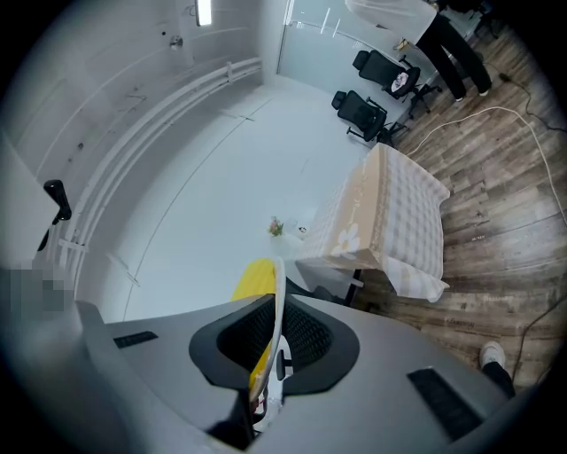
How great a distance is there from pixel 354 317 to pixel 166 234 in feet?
4.706

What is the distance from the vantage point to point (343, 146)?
157.3 cm

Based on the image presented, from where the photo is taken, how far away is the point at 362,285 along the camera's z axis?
1095mm

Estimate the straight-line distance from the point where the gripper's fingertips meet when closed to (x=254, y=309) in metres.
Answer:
0.029

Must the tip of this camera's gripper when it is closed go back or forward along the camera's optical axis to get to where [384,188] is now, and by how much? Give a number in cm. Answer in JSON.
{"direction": "forward", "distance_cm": 32.5}

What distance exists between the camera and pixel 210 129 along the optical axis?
51.86 inches

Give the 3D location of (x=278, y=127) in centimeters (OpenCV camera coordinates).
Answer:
(-2.8, -130.9, 146.9)

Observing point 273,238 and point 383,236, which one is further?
point 273,238

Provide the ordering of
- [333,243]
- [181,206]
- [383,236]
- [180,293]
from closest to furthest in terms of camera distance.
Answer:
[383,236] → [333,243] → [180,293] → [181,206]

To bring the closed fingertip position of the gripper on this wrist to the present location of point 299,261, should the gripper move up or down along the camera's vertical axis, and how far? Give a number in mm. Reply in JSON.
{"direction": "down", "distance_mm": 205}

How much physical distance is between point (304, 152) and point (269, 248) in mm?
1180

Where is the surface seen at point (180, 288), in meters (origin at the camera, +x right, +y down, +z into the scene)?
(-0.864, 0.512, 0.930)

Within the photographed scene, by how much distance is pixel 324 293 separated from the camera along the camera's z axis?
26.50 inches

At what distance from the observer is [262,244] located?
1.129 metres

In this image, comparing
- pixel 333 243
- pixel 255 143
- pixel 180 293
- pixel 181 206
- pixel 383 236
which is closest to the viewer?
pixel 383 236

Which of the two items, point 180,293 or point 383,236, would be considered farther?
point 180,293

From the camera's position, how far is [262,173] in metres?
1.284

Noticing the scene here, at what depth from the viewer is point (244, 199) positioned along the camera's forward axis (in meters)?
1.191

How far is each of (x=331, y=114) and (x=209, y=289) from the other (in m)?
2.851

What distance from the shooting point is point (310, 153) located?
1441 mm

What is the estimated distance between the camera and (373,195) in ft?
1.449

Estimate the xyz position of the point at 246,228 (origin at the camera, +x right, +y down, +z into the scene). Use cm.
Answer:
(-29.7, -0.6, 113.7)

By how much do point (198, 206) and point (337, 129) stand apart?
7.015 ft

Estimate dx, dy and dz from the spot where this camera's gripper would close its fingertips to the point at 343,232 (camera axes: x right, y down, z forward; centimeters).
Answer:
(28.3, -3.7, 44.9)

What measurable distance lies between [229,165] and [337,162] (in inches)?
50.34

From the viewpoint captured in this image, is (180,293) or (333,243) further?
(180,293)

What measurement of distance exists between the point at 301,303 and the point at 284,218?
113.7cm
